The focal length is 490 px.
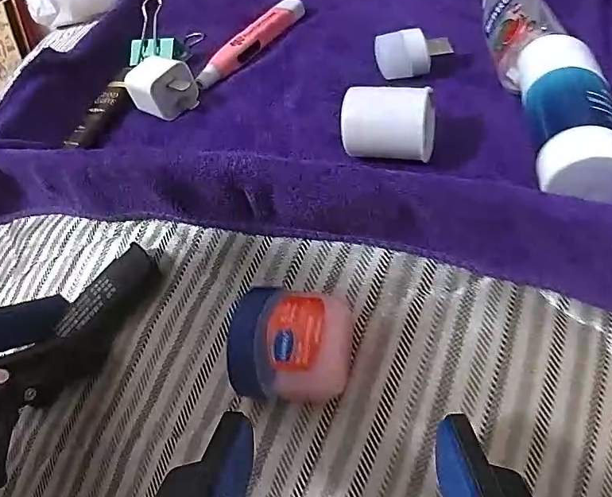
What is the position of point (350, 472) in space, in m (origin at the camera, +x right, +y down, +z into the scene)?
(0.012, 0.065, 0.131)

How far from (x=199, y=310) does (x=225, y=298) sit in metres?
0.011

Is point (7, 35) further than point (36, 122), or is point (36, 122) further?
point (7, 35)

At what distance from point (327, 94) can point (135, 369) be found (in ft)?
0.496

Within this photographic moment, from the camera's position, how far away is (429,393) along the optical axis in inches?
5.47

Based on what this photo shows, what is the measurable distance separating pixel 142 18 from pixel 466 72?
0.237 m

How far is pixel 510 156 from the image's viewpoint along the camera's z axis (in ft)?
0.587

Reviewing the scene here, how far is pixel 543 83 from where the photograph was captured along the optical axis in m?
0.157

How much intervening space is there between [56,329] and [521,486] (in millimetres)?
176

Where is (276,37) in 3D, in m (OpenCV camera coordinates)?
(-0.019, -0.126, 0.274)

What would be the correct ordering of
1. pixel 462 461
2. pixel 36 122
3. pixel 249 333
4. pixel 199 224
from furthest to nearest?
pixel 36 122
pixel 199 224
pixel 249 333
pixel 462 461

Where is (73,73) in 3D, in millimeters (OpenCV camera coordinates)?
(-152, -117, 279)

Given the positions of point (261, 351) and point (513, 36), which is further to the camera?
point (513, 36)

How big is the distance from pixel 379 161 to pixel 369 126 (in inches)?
0.77

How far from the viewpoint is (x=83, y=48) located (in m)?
0.285

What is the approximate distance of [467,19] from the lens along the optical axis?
244 mm

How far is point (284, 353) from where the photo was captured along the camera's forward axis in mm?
139

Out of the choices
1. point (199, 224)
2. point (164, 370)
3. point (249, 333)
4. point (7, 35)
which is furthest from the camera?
point (7, 35)

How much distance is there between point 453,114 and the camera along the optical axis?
200 mm

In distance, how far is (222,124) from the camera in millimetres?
234

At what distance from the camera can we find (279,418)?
147 mm

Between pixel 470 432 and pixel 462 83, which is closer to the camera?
pixel 470 432

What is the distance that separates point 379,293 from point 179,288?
7.9 centimetres
